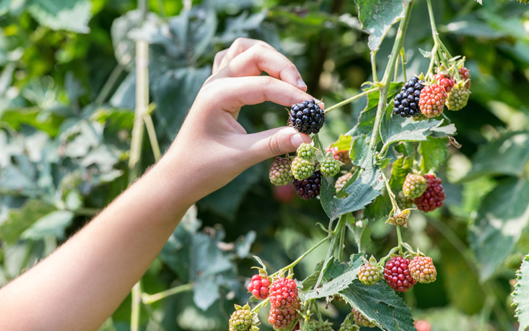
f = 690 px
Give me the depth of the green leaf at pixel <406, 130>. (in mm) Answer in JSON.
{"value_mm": 394}
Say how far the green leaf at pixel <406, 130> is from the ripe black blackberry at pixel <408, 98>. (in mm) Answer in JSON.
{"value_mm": 19}
